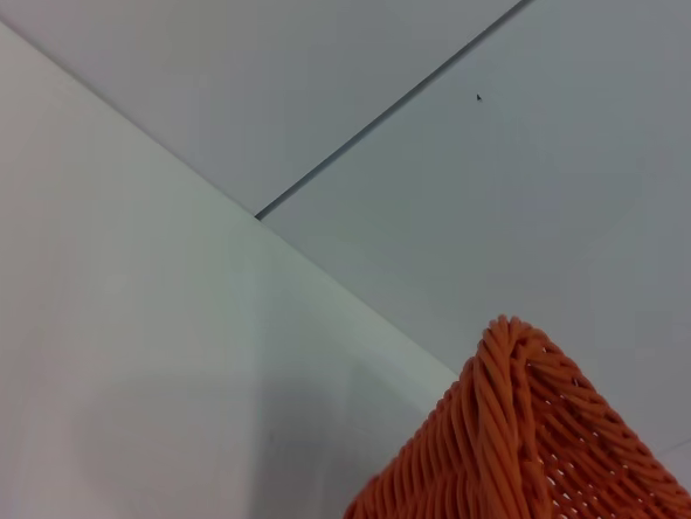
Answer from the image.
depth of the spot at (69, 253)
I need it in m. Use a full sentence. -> From the lens, the spot at (69, 253) is about 0.295 metres away.
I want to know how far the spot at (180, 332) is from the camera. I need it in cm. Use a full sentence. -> The spot at (180, 332) is at a depth of 32.2 centimetres.
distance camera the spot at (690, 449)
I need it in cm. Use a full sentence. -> Seen from the camera, the spot at (690, 449) lies at a depth of 56.2 centimetres.
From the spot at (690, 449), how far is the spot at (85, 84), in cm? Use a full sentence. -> Measured in 3D, the distance from the spot at (690, 449) to the spot at (85, 84) is 50.4 centimetres.
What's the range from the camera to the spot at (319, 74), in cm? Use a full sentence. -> Looking through the camera, the spot at (319, 74) is about 35.6 centimetres away.
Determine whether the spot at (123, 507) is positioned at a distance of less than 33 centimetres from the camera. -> yes
